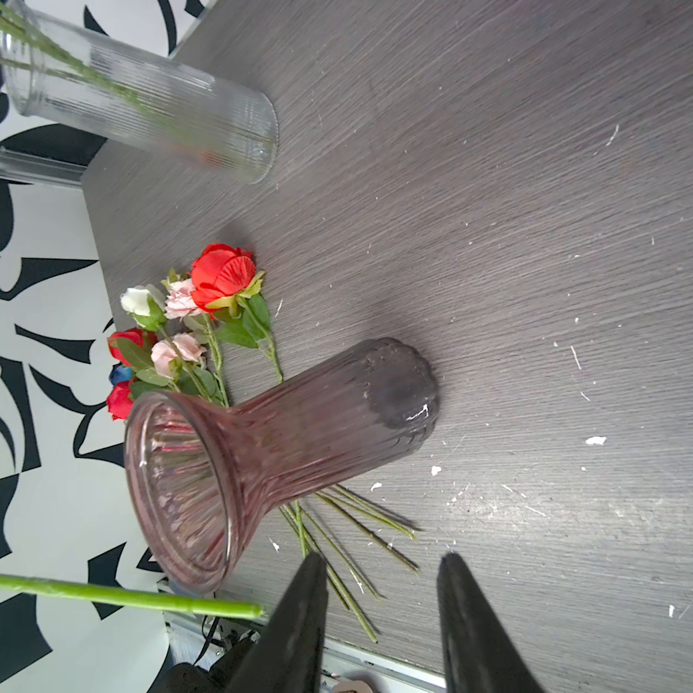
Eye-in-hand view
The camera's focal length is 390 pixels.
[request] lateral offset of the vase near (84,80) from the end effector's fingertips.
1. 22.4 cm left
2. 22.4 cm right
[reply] 1
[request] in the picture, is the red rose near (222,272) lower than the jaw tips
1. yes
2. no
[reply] 2
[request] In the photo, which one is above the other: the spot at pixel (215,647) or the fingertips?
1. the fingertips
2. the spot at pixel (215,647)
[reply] 1
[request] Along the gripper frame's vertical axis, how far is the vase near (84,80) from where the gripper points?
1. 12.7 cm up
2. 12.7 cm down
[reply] 1
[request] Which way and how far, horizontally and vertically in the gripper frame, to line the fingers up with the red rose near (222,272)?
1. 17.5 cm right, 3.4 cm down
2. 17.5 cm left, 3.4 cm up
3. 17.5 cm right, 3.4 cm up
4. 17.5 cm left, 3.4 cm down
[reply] 4
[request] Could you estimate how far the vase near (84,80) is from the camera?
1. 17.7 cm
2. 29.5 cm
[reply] 2
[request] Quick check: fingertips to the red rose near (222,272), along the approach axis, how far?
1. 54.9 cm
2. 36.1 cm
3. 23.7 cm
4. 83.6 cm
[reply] 2
